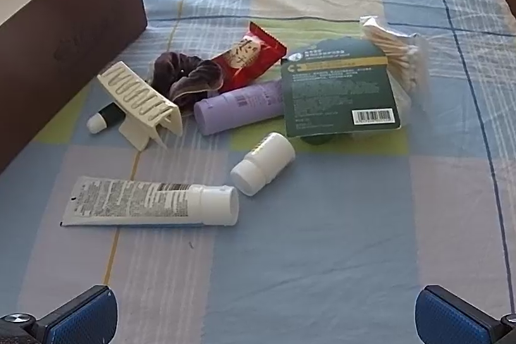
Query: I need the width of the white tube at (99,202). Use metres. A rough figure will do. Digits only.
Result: 0.03
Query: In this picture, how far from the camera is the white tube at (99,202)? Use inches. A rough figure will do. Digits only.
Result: 14
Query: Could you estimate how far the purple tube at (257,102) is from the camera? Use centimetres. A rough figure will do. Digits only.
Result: 39
